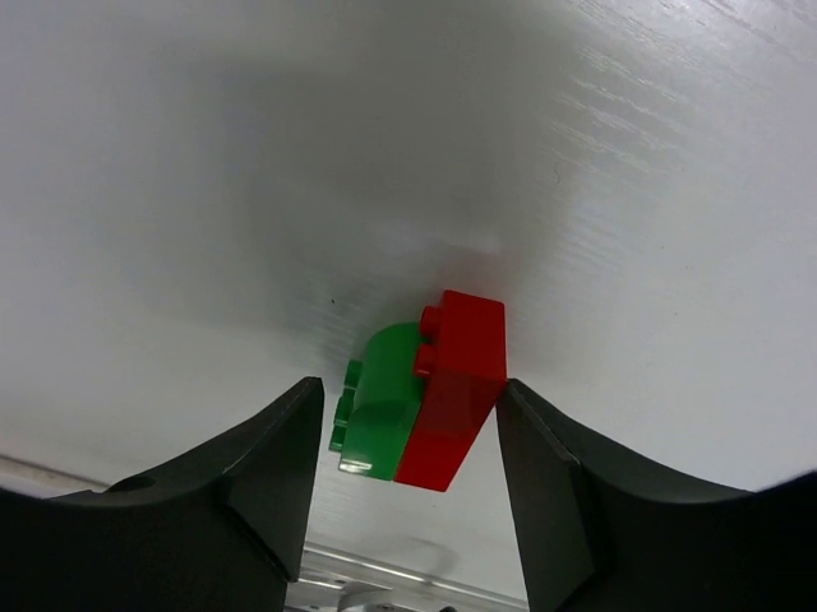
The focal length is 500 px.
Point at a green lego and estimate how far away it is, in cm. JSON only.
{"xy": [378, 404], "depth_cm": 14.2}
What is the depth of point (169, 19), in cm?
10.5
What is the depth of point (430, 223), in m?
0.134
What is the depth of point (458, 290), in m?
0.149
